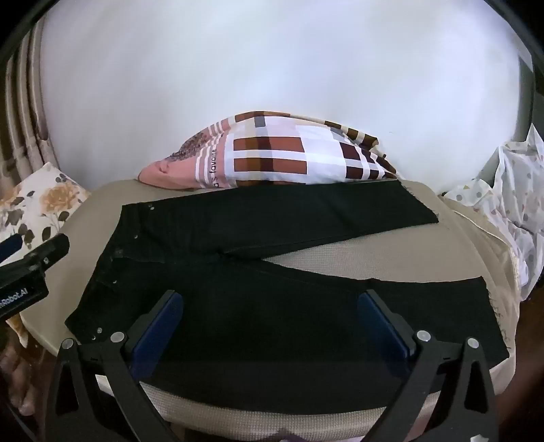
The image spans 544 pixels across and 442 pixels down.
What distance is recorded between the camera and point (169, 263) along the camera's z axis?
0.33 meters

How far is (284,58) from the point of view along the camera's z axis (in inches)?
18.18

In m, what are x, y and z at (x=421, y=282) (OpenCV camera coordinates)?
(0.268, 0.089, 0.288)

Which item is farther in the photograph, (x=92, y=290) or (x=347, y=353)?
(x=92, y=290)

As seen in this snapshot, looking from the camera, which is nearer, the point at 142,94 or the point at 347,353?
the point at 347,353

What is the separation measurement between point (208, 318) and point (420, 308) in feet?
1.05

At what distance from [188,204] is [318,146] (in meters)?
0.35

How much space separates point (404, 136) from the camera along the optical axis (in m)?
0.57

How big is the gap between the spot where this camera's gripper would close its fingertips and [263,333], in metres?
0.15

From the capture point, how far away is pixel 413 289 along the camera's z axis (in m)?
0.28

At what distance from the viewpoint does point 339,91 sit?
20.24 inches

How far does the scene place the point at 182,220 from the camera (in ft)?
1.35

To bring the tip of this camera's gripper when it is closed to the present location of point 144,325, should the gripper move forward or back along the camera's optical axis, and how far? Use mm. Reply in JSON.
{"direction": "back", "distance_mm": 52}

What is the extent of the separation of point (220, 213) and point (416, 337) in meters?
0.40

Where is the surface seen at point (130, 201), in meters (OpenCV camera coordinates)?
(-0.410, -0.087, 0.521)

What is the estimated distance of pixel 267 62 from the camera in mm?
475

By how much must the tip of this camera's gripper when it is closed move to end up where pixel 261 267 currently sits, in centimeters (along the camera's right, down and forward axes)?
(-1.2, 2.0, 20.0)

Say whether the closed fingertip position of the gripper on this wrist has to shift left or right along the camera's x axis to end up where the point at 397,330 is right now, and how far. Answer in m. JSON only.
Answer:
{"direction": "right", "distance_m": 0.054}

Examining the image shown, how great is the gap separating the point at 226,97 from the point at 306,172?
0.36 metres

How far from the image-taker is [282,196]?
0.47m

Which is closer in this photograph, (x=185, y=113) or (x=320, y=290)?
(x=320, y=290)

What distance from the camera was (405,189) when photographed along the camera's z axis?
0.51 meters

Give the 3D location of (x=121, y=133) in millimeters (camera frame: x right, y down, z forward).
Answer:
(-584, -387, 613)

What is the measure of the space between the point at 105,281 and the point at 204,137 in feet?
1.73

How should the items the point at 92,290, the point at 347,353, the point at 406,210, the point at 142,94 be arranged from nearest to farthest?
the point at 347,353, the point at 92,290, the point at 406,210, the point at 142,94

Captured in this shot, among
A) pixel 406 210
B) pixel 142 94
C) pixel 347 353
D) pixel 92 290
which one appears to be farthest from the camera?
pixel 142 94

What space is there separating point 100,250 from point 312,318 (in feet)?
1.54
